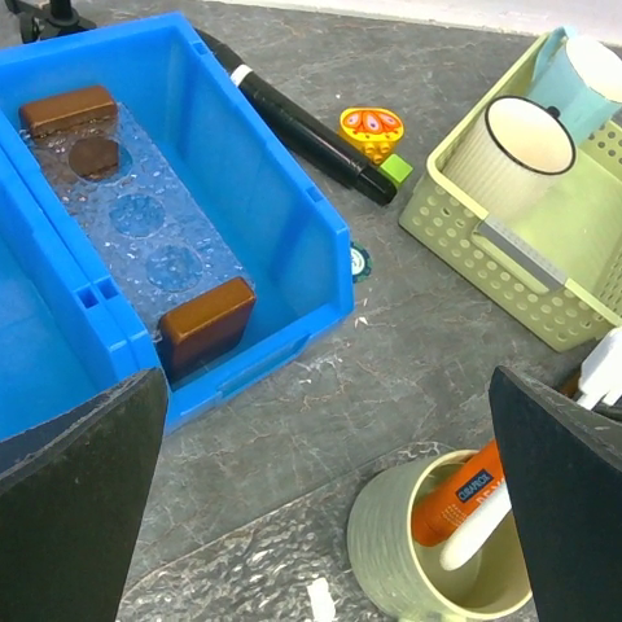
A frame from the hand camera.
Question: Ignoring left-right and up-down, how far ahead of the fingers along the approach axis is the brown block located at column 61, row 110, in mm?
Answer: 251 millimetres

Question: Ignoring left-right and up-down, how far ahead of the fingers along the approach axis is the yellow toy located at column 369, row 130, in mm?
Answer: 374 millimetres

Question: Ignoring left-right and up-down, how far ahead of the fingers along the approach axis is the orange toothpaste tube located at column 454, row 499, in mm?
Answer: 45 millimetres

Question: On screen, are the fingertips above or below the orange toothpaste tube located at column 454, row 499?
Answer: Above

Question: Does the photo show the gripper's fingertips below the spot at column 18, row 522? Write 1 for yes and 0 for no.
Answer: 0

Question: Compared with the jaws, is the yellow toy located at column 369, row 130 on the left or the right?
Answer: Right

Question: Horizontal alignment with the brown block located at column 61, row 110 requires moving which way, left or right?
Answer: Left

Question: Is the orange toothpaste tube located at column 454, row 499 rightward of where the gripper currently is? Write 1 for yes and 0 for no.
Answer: 1

